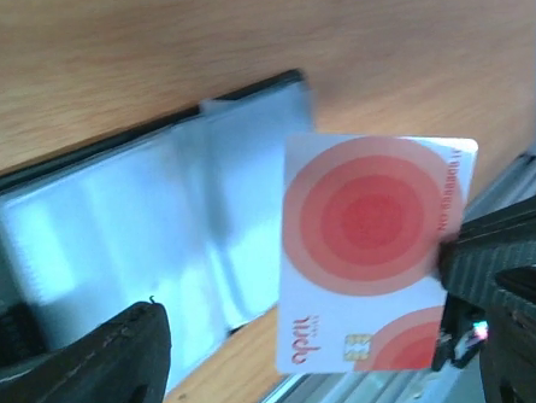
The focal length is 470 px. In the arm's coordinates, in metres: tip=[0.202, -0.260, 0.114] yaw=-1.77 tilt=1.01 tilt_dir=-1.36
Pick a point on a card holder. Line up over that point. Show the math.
Card holder: at (160, 212)
Where the gripper would land: (81, 248)
Gap right in the picture: about 0.029 m
Gap up in the picture: about 0.007 m
Picture right, in the arm's axes = (cos(yaw), sin(yaw)) = (cos(-1.77), sin(-1.77)) = (-0.198, -0.980)
Picture up, in the arm's axes = (-sin(yaw), cos(yaw)) = (0.980, -0.198)
Move = gap right * picture right + gap up * picture up = 0.029 * (-0.198, -0.980) + 0.007 * (0.980, -0.198) = (0.001, -0.030) m
New position = tip + move = (0.202, -0.260) + (0.001, -0.030) = (0.203, -0.290) m
Length of the move = sqrt(0.001^2 + (-0.030)^2) = 0.030 m
Lined up already (within 0.02 m)? 0.030 >= 0.02, so no
